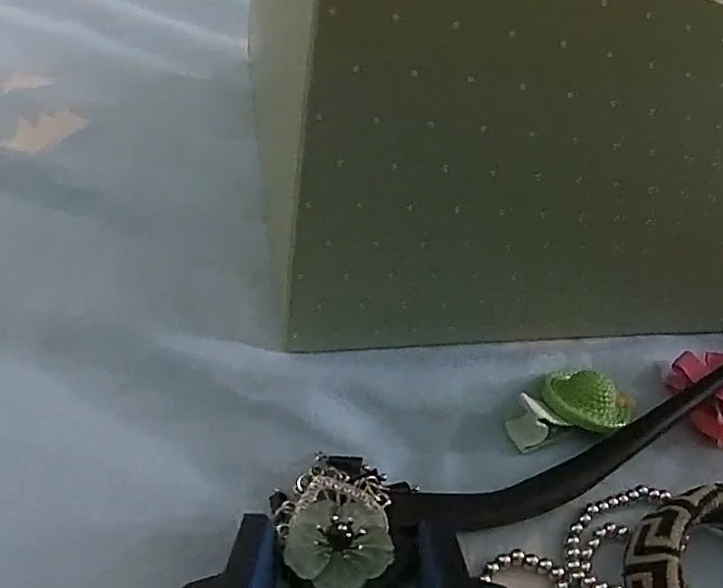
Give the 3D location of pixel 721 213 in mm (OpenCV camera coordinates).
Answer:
(96, -24, 140)

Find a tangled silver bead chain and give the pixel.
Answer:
(558,586)

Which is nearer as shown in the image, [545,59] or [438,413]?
[545,59]

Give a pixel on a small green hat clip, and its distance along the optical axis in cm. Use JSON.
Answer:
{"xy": [578, 400], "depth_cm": 14.2}

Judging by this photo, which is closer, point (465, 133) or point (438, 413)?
point (465, 133)

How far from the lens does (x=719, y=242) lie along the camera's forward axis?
14.8 centimetres

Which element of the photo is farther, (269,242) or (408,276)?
(269,242)

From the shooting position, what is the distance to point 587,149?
11.8 cm

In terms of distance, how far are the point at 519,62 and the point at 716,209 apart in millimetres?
76

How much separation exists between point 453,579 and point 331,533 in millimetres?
30

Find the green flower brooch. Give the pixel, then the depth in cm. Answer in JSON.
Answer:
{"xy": [337, 547], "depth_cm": 10.9}

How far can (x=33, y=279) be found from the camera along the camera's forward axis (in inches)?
6.22

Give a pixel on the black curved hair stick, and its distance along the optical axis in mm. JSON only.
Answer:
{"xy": [627, 444], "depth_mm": 138}

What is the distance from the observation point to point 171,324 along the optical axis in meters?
0.152

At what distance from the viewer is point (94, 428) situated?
12.8cm

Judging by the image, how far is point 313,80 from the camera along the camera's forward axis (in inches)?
3.89

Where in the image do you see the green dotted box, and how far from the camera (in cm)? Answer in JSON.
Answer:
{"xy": [548, 125], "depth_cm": 11.3}

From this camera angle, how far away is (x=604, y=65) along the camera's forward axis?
0.103m

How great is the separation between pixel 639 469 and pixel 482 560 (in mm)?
52

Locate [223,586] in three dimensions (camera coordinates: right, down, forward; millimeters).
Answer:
(-22, 46, 85)

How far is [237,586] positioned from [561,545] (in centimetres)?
7.6

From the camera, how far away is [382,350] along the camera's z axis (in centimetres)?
15.5
